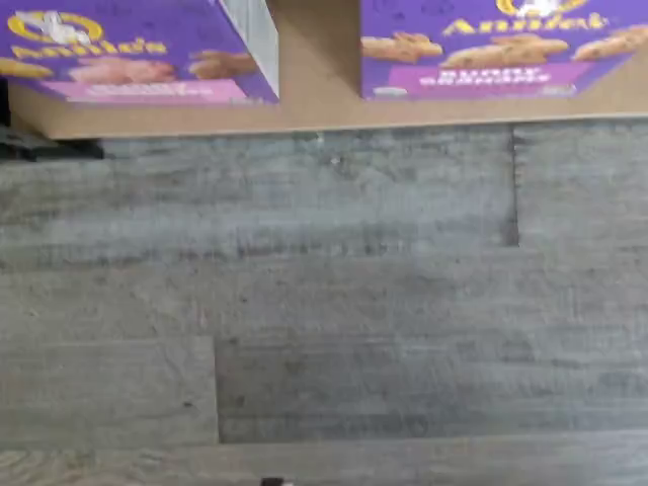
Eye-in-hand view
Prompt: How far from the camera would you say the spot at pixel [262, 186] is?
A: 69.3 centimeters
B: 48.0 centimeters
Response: B

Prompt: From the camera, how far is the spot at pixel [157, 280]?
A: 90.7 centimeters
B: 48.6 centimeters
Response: B

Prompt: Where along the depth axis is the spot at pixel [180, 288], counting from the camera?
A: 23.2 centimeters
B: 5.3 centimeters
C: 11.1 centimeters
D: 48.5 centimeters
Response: D

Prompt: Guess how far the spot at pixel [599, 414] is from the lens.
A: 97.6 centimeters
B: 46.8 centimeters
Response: B

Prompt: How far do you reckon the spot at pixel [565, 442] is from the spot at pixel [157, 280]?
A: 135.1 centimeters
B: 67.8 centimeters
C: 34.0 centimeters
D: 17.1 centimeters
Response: C

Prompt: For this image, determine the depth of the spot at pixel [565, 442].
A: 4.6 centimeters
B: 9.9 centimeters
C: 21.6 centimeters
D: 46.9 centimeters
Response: D

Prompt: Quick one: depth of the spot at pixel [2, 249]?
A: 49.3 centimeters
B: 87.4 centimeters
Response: A

